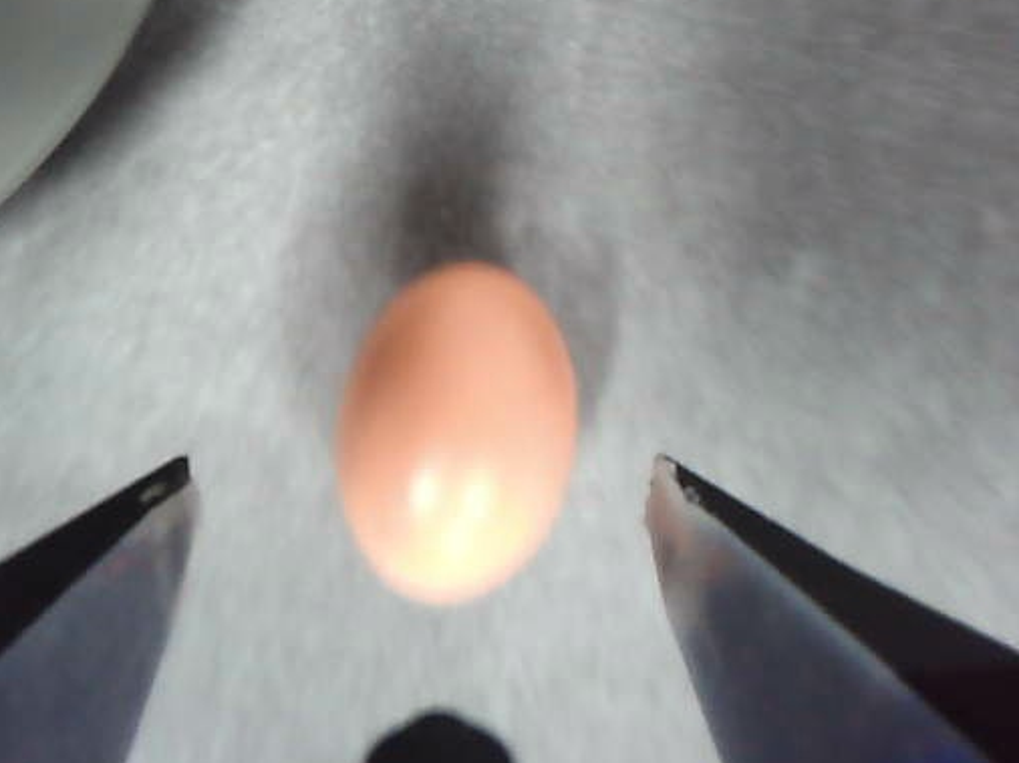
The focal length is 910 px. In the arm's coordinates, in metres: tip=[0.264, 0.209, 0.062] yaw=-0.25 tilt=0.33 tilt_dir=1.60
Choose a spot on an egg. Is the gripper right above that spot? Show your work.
Egg: at (462, 429)
Going straight down, the gripper lands at: (432, 457)
Error right in the picture ≈ 0.005 m
Error up in the picture ≈ 0.004 m
Picture right, in the arm's axes = (cos(yaw), sin(yaw)) = (cos(-0.25), sin(-0.25)) = (0.969, -0.247)
Picture up, in the arm's axes = (-sin(yaw), cos(yaw)) = (0.247, 0.969)
Move = error right · picture right + error up · picture up = 0.005 · (0.969, -0.247) + 0.004 · (0.247, 0.969) = (0.006, 0.003) m
Target = tip + move = (0.264, 0.209) + (0.006, 0.003) = (0.270, 0.212) m
Length of the move = √(0.006² + 0.003²) = 0.007 m
Lined up (within 0.02 m)? 0.007 < 0.02, so yes
